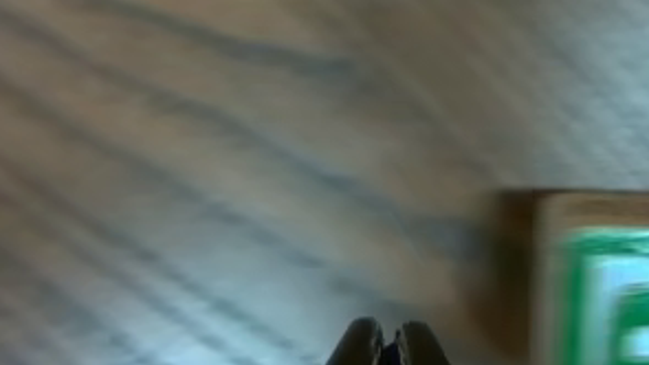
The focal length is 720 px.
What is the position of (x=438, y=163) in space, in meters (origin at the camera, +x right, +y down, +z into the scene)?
(0.019, -0.003, 0.119)

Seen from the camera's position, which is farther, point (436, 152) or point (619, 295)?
point (436, 152)

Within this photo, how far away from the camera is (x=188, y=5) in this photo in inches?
4.95

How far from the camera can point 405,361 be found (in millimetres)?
81

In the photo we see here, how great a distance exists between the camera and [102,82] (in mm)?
131

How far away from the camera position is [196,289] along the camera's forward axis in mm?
132

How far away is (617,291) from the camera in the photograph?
96 mm

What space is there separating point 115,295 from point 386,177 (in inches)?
2.14

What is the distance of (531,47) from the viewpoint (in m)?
0.113

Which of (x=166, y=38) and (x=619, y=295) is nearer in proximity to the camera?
(x=619, y=295)

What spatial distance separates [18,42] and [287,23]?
0.051 meters

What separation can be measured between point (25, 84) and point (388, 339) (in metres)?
0.080

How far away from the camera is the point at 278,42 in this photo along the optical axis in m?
0.123

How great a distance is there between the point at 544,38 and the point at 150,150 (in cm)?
7.1

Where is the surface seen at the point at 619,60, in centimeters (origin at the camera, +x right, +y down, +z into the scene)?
(4.8, -2.0, 11.0)

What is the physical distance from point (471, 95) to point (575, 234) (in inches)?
1.20

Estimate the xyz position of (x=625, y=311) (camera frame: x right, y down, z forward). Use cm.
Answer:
(4.1, 1.7, 9.5)

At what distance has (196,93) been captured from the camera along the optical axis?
0.418 feet

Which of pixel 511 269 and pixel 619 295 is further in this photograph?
pixel 511 269

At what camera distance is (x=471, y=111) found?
0.117 m

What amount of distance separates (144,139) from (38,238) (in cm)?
2.8
